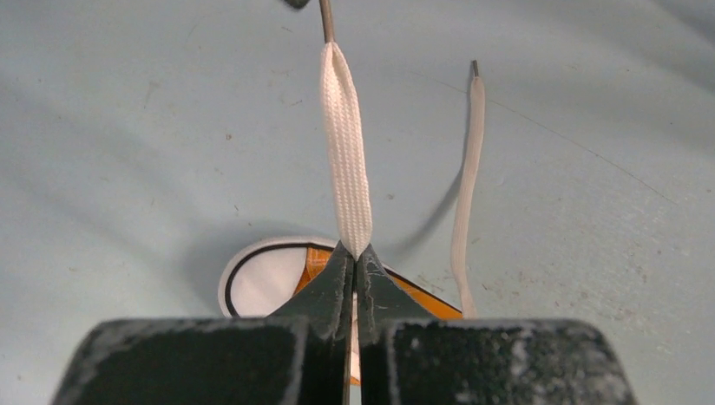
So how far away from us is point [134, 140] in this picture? 286 millimetres
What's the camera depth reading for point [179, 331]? 33 millimetres
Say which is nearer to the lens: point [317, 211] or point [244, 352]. Point [244, 352]
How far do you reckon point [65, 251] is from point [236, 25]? 217 millimetres
